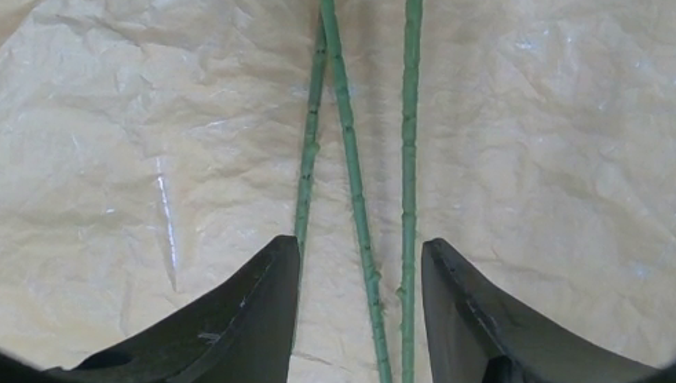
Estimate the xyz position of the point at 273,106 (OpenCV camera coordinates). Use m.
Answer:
(-0.024, -0.032, 0.226)

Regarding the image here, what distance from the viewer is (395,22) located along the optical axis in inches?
8.37

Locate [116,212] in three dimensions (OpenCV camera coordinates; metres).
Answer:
(-0.088, 0.008, 0.240)

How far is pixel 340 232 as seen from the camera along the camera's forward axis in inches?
9.48

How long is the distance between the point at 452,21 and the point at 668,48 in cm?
8.1

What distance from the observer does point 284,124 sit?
0.23m

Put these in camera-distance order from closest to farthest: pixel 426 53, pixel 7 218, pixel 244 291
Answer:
pixel 244 291 → pixel 426 53 → pixel 7 218

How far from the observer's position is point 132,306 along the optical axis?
0.25 meters

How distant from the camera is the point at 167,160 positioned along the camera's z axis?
0.766 ft

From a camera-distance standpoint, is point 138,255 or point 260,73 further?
point 138,255

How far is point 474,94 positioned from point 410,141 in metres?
0.03

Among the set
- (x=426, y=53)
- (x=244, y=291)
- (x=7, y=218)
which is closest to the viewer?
(x=244, y=291)

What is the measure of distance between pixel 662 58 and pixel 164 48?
7.22 inches

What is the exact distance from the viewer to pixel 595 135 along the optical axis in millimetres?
223

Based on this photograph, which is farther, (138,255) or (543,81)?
(138,255)

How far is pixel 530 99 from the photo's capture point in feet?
0.72

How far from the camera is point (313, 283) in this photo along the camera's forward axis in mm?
249

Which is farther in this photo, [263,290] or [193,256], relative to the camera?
[193,256]

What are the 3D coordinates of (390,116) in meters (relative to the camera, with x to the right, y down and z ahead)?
(0.020, -0.028, 0.224)

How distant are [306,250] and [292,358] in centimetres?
5.2

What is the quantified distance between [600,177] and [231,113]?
0.475ft

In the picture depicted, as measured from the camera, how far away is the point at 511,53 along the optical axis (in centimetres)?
21.5

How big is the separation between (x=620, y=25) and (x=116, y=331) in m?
0.23
